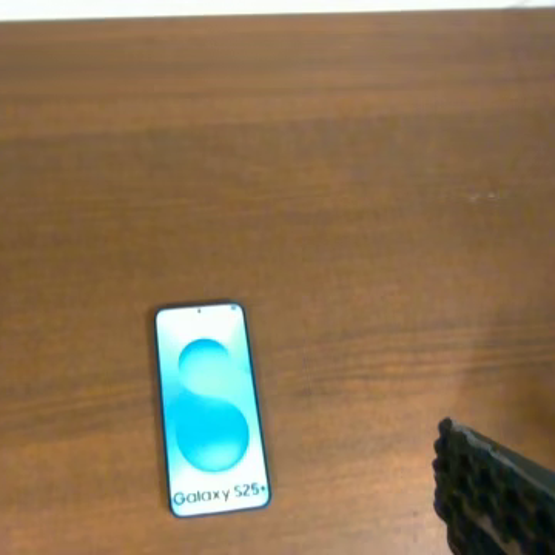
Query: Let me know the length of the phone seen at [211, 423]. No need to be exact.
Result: about 16cm
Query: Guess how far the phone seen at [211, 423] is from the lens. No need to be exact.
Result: about 39cm
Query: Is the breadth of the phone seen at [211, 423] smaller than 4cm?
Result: no
